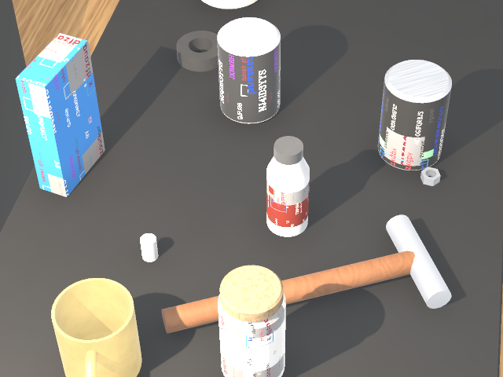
1. the jar at pixel (252, 323) or the box at pixel (61, 113) nearer to camera
The jar
2. Is the surface at (157, 256) or is the surface at (181, 101) the farther one from the camera?
The surface at (181, 101)
3. From the camera, how far is the nut at pixel (429, 179)? Use centimetres.
Roughly 115 cm
4. Taking depth into account, what's the distance between the surface at (262, 38) and the bottle at pixel (288, 188)? Use centimetres.
Roughly 21 cm
5. What distance separates the bottle at pixel (288, 188) from the camera? Use centimetres.
Roughly 106 cm
6. What's the spatial distance between the jar at pixel (252, 323) and the box at pixel (61, 113)? Use centimetres.
Roughly 34 cm
